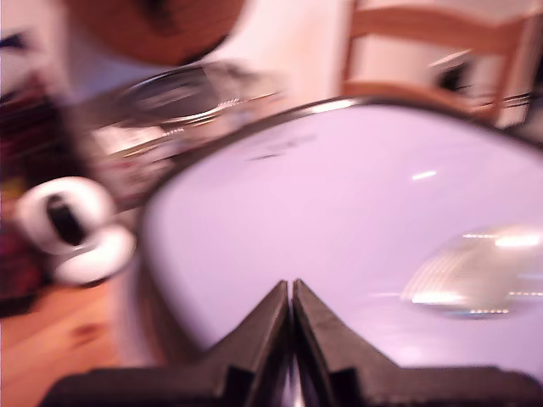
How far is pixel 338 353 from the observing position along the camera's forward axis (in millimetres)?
83

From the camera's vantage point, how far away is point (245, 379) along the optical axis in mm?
68

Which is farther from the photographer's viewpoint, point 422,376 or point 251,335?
point 251,335

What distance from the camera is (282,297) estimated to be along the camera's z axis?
11.5 centimetres

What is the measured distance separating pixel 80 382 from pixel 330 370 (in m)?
0.044

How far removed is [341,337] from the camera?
3.54 inches

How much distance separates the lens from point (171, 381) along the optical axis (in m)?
0.056

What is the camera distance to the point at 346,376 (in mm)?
62

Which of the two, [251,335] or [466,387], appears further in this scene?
[251,335]

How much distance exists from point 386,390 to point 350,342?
36 mm

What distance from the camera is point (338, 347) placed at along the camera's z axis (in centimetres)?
8.6

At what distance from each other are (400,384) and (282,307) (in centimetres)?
5.8

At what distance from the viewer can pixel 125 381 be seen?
0.056 metres

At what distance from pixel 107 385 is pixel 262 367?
1.36 inches

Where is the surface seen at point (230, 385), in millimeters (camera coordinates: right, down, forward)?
(-7, 28, 58)

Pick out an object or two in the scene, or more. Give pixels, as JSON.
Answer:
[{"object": "glossy black round lid", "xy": [356, 229]}]

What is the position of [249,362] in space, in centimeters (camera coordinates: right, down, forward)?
(-0.5, 3.4, 8.0)
